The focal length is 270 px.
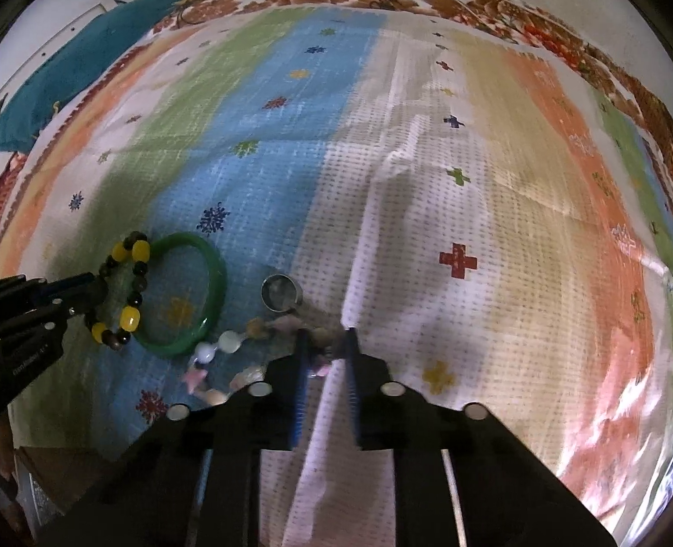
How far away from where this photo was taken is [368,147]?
0.522ft

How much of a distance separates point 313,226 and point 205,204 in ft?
0.247

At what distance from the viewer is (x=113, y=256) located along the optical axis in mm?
136

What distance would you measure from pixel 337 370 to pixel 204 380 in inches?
2.65

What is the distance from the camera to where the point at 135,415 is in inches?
4.21

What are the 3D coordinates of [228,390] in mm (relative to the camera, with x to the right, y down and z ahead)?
(-52, 57, 115)

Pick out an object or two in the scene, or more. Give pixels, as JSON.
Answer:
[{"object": "floral fabric", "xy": [529, 27]}, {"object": "pastel bead bracelet", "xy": [226, 342]}, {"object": "silver ring", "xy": [281, 293]}, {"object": "green bangle", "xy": [217, 269]}]

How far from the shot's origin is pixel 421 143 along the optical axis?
0.160 m

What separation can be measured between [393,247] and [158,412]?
15.6cm

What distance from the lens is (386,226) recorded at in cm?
13.9

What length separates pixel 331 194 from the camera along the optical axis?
0.148m

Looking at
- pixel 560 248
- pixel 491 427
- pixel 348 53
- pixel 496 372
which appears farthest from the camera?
pixel 348 53

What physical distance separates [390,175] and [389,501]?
6.82 inches

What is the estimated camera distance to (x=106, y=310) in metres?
0.132

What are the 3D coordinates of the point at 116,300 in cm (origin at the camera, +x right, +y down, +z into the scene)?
(-14.6, 1.8, 13.5)

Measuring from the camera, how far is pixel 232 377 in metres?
0.117

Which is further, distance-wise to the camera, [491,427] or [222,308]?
[222,308]

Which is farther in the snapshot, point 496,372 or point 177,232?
point 177,232
